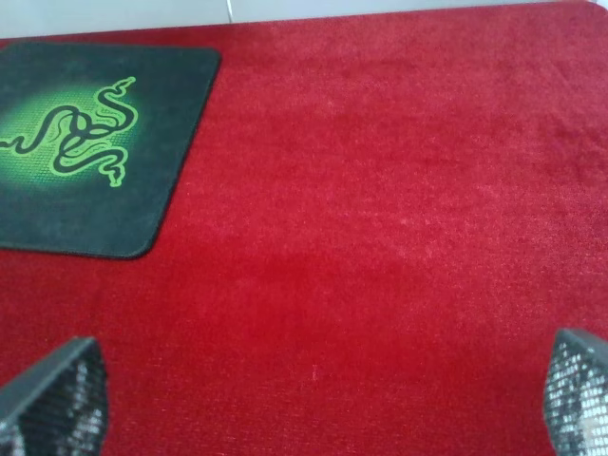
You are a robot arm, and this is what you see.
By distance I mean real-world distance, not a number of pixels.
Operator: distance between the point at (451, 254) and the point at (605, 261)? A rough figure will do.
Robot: 107 millimetres
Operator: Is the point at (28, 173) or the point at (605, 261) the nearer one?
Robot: the point at (605, 261)
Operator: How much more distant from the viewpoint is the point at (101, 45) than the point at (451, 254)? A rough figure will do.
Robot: 212 millimetres
